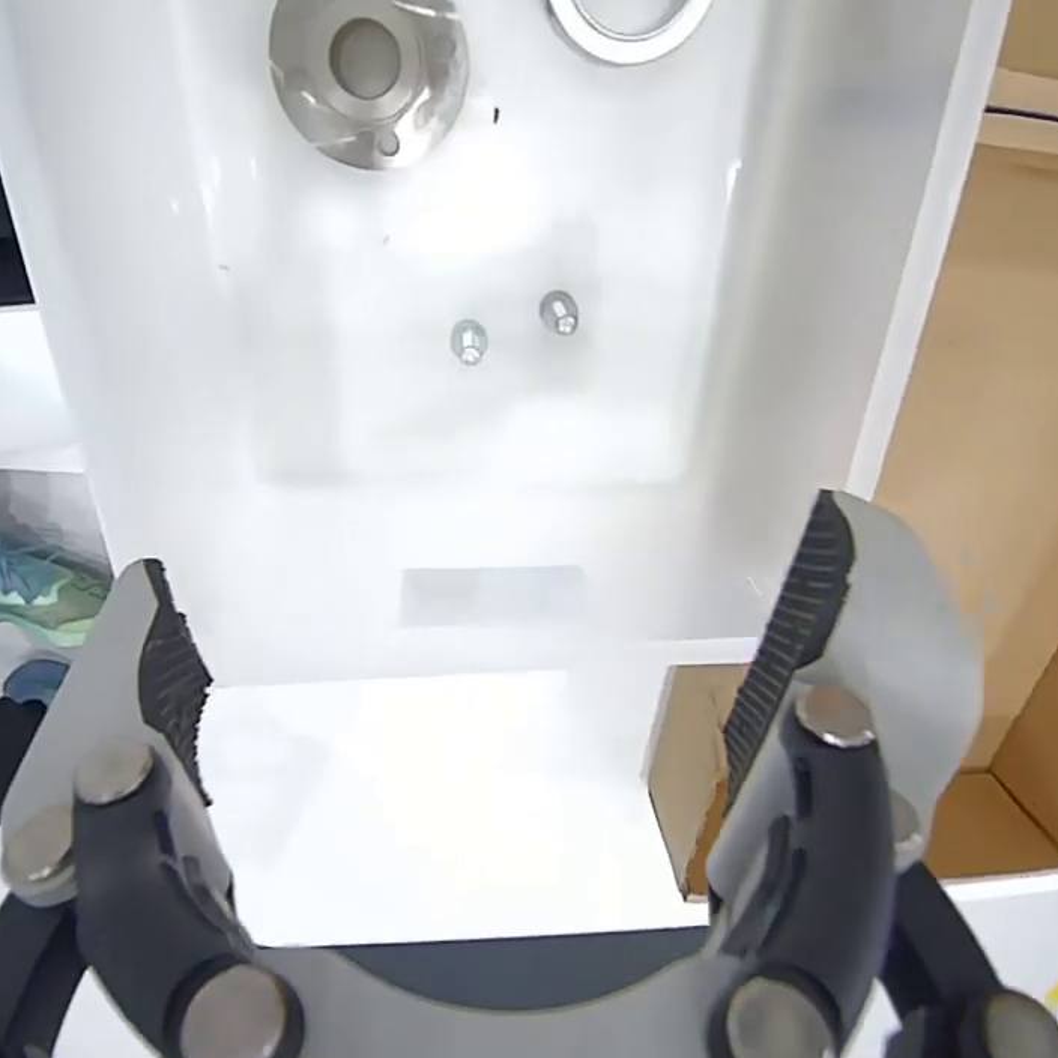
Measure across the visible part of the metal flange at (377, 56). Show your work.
Real size ~ 5.5 cm
Edge pixels: (269, 56), (468, 56)
Size in the image = 468 - 269 = 199 px
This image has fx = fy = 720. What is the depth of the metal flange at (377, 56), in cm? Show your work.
Distance = focal length * real size / size in the image = 720 * 5.5 / 199 = 19.9 cm
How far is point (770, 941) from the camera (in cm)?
6.5
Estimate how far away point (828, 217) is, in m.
0.197
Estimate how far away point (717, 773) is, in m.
0.297
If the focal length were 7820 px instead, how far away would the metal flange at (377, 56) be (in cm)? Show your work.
Distance = focal length * real size / size in the image = 7820 * 5.5 / 199 = 216.1 cm
